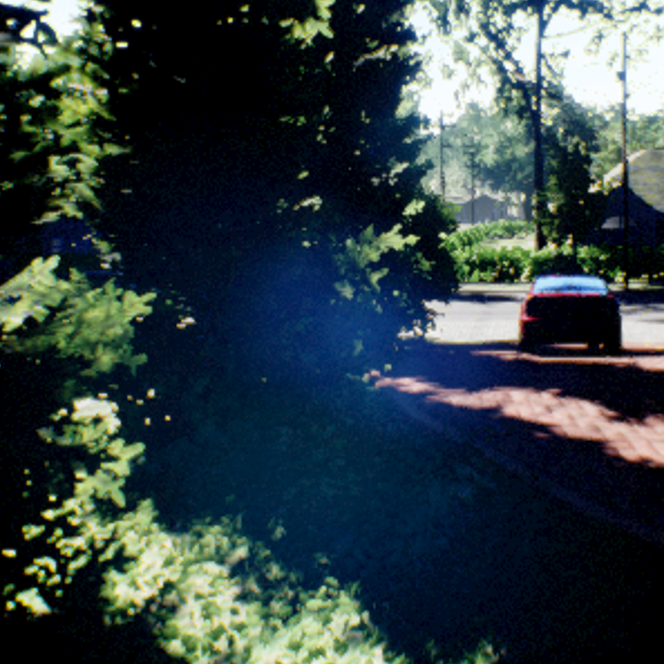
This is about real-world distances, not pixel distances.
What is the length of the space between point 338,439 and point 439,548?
227cm

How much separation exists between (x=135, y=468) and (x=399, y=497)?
3.89 metres

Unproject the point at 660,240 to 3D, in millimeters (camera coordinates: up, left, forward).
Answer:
(5839, -21093, 43417)

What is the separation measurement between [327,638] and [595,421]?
4297 millimetres

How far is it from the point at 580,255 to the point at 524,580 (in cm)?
3337

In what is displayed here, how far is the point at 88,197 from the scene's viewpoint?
9.39 m

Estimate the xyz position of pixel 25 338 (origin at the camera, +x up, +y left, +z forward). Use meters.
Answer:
(-0.01, 2.22, 5.63)

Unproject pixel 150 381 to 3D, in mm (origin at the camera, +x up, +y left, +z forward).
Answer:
(-524, 2090, 8927)

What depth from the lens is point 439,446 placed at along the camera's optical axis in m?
7.16

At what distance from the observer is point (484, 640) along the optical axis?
4709mm

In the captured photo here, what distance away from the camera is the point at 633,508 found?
5.78 meters

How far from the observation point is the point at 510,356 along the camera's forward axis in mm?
13471

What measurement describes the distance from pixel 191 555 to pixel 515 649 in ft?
9.87

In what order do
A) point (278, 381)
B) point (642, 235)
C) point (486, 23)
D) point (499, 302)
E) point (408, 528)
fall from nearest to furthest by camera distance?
point (408, 528)
point (278, 381)
point (499, 302)
point (486, 23)
point (642, 235)

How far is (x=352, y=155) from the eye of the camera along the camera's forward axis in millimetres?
14644

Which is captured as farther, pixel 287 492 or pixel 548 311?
pixel 548 311

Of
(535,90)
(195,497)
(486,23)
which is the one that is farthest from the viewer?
(486,23)

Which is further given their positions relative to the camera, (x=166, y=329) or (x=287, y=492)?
(x=166, y=329)

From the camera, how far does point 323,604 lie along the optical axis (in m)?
5.41

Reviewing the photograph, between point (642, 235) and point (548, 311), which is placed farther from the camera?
point (642, 235)

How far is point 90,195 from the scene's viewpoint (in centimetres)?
938

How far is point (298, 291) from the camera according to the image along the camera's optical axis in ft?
32.6

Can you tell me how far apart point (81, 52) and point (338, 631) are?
7536 mm
